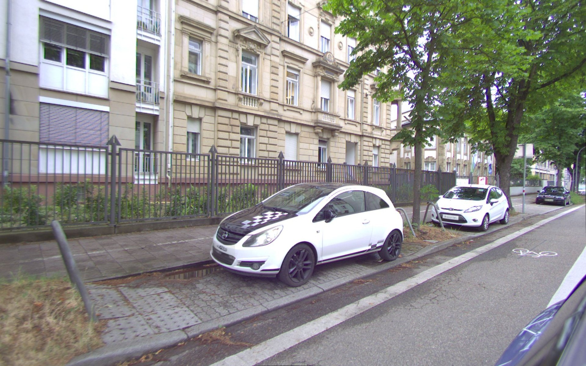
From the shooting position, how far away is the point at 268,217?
456 cm

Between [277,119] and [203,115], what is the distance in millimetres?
4710

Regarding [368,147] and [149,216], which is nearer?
[149,216]

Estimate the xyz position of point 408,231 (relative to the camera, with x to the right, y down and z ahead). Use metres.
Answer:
(3.08, 1.30, 7.83)

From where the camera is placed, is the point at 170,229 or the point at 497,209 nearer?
the point at 170,229

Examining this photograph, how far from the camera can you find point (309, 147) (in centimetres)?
1961

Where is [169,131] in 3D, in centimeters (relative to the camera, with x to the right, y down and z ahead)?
(-542, -209, 1372)

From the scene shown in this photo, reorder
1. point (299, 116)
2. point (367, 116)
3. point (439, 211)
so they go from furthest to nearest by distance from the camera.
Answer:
point (367, 116) > point (299, 116) > point (439, 211)

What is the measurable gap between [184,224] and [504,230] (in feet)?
32.2

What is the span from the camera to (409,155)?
36.5 m

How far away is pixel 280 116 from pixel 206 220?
10.3 m

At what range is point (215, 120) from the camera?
15.2m

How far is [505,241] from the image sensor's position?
8.04 m

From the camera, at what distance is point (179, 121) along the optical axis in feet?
45.9

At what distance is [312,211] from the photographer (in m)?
4.69

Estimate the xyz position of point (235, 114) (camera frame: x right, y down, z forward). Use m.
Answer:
(-2.78, -3.24, 15.74)

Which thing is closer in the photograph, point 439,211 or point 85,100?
point 439,211

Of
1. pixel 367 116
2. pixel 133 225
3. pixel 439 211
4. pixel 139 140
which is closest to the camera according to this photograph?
pixel 133 225

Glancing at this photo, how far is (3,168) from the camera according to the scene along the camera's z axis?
10.0 meters

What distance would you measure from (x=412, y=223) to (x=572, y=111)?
85.4ft

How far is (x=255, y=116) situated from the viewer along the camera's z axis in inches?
652

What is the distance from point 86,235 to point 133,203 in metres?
1.33

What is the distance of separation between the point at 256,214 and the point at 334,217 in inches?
49.5
